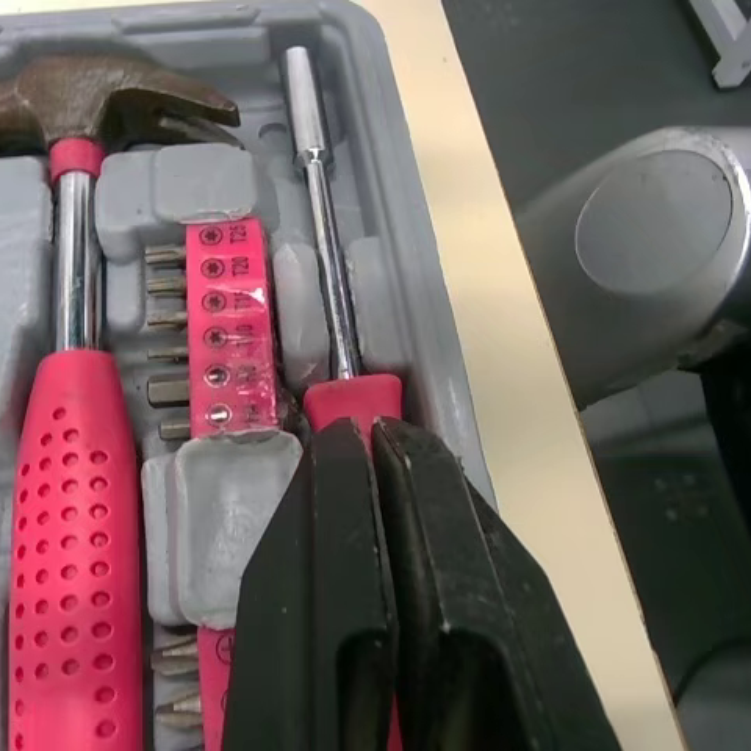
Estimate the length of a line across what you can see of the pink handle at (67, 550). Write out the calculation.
True size ~ 2.1 cm
Endpoints: (13, 550), (138, 550)
Size in pixels = 138 - 13 = 125 px
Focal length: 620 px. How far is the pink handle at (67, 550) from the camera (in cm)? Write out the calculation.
Depth = focal length * true size / size in pixels = 620 * 2.1 / 125 = 10.4 cm
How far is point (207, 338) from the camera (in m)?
0.115
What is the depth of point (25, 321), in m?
0.116
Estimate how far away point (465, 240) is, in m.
0.148
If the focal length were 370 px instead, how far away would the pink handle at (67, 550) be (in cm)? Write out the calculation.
Depth = focal length * true size / size in pixels = 370 * 2.1 / 125 = 6.2 cm
